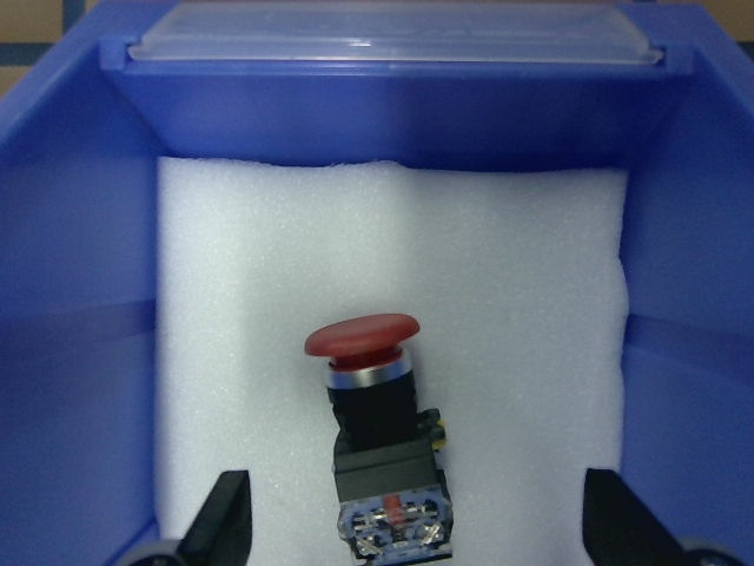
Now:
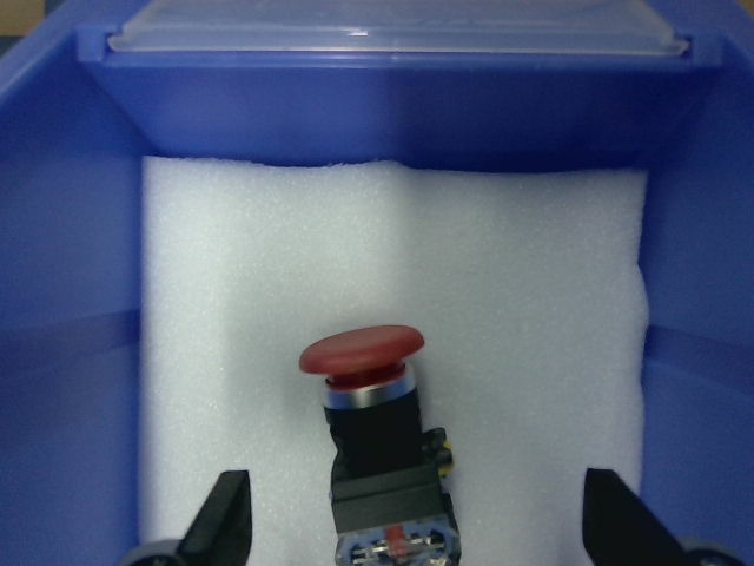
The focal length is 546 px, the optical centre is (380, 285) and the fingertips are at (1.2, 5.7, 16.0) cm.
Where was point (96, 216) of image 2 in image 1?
[116, 212]
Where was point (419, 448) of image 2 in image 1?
[415, 426]
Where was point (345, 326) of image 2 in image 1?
[346, 314]
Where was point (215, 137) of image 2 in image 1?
[225, 139]
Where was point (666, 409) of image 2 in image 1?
[643, 391]
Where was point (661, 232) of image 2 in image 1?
[640, 228]
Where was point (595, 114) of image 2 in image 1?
[578, 118]
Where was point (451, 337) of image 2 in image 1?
[445, 325]
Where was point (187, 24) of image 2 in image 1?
[201, 35]
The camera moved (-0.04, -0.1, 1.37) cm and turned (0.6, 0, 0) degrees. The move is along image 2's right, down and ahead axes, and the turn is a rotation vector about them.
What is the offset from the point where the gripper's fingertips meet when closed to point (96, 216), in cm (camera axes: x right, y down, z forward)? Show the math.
Match in image 1: (116, 212)
Lens distortion: small
With the camera's turn undone = (116, 212) rotated by (-0.6, 0, 0) degrees = (116, 218)
Shift in x = 116 - 96 = 20 px
Pixels from centre = 116 - 380 = -264 px
Depth = (focal length × move right - pixels from centre × move ahead) / shift = (546 × (-0.04) - (-264) × 1.37) / 20 = (-21.84 - (-361.68)) / 20 = 339.84 / 20 = 17.0 cm
Right of the camera = (x - centre x) × depth / focal length = (96 - 380) × 17.0 / 546 = -8.8 cm
Down from the camera = (y - centre y) × depth / focal length = (216 - 285) × 17.0 / 546 = -2.1 cm
Offset = (right, down, depth) - fingertips = (-8.8, -2.1, 17.0) - (1.2, 5.7, 16.0) = (-10.0, -7.8, 1.0) cm
Is that point where the fingertips would close? no
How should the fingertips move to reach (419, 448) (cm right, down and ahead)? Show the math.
Match in image 1: (415, 426)
Lens distortion: small
With the camera's turn undone = (415, 426) rotated by (-0.6, 0, 0) degrees = (415, 432)
Shift in y = 432 - 448 = -16 px
Pixels from centre = 432 - 285 = 147 px
Depth = (focal length × move down - pixels from centre × move ahead) / shift = (546 × (-0.1) - 147 × 1.37) / (-16) = (-54.6 - 201.39) / (-16) = -255.99 / (-16) = 16.0 cm
Right of the camera = (x - centre x) × depth / focal length = (419 - 380) × 16.0 / 546 = 1.1 cm
Down from the camera = (y - centre y) × depth / focal length = (448 - 285) × 16.0 / 546 = 4.8 cm
Offset = (right, down, depth) - fingertips = (1.1, 4.8, 16.0) - (1.2, 5.7, 16.0) = (-0.1, -0.9, 0.0) cm
Is that point where the fingertips would close? yes
